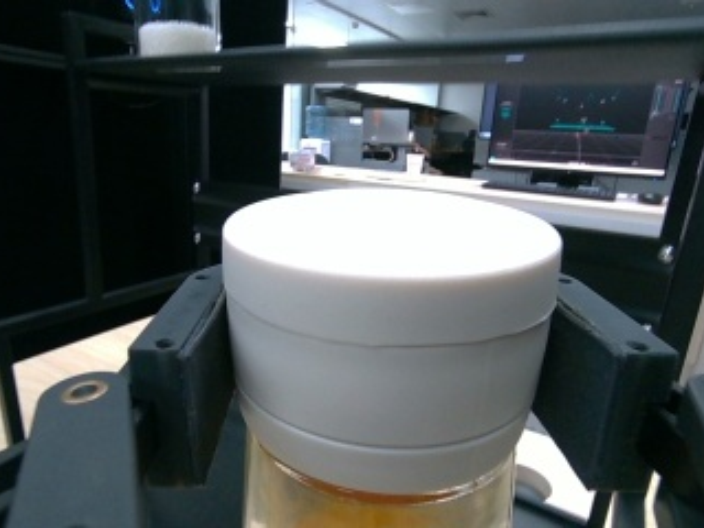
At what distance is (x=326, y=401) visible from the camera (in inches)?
2.52

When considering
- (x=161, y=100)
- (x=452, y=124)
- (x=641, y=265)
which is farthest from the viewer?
(x=452, y=124)

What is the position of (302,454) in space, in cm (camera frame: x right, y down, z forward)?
(-0.7, 2.7, 6.9)

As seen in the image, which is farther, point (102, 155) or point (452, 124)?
point (452, 124)

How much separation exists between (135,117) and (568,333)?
147.2 cm

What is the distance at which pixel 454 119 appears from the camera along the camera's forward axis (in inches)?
245.30

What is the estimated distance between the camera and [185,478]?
0.230ft

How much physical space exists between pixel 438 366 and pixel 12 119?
131.1 centimetres

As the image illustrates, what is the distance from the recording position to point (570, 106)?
167.9 centimetres

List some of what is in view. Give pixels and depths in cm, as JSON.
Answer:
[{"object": "jar", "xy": [392, 331], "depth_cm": 5.9}]

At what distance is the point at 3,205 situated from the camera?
41.74 inches

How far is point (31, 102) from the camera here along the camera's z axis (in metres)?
1.085

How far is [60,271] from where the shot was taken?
1.201 metres

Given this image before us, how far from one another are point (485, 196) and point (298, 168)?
757 millimetres

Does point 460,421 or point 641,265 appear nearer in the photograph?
point 460,421

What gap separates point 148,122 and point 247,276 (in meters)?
1.475

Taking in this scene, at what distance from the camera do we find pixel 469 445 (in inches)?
2.67

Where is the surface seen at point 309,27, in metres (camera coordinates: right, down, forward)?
(-0.418, -2.284, 4.596)
